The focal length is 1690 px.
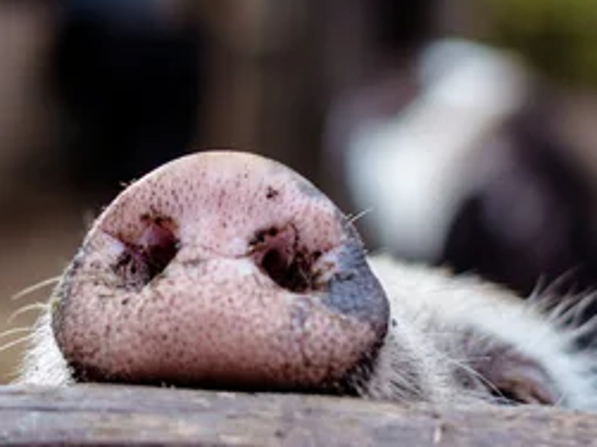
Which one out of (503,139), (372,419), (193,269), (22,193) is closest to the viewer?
(372,419)

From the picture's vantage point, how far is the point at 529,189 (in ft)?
20.6

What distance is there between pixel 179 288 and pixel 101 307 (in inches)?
2.5

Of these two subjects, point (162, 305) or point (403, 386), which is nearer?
point (162, 305)

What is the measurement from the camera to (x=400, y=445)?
0.93m

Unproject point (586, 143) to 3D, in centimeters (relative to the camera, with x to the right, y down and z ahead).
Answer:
(239, -66, 1400)

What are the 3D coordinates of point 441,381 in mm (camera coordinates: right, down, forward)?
(124, 137, 1480)

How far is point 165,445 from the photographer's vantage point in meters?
0.94

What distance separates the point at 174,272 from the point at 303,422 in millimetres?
209

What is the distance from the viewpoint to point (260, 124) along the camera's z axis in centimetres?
1094

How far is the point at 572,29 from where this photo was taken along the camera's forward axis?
21881 millimetres

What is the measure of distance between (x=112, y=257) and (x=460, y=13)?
485 inches

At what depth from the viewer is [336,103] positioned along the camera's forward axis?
35.2ft

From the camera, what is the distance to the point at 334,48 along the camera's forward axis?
1139 cm

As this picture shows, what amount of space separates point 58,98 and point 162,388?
427 inches

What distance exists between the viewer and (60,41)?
38.0 feet

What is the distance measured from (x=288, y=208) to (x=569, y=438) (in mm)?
310

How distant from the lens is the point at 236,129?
431 inches

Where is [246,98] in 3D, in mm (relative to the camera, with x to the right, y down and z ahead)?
(-339, -809, 10928)

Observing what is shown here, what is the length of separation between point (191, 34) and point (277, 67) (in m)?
0.60

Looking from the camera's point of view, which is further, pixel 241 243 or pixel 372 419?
pixel 241 243

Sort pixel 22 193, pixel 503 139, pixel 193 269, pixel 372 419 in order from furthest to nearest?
1. pixel 22 193
2. pixel 503 139
3. pixel 193 269
4. pixel 372 419

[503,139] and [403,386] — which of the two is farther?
[503,139]
